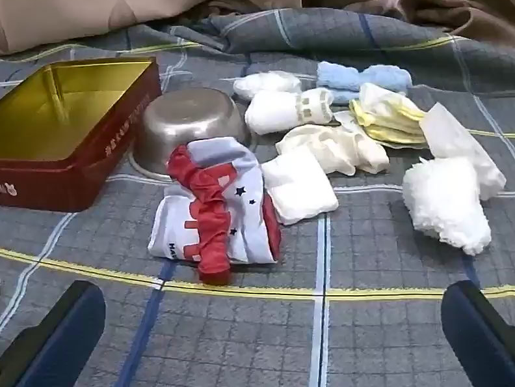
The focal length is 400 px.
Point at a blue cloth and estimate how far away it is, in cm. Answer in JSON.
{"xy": [342, 79], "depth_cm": 44.6}
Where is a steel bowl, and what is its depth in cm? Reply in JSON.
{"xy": [179, 117], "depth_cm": 35.2}
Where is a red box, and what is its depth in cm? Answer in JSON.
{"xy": [46, 146], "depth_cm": 39.2}
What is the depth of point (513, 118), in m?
0.433
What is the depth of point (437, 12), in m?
0.532
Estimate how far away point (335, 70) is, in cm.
45.0
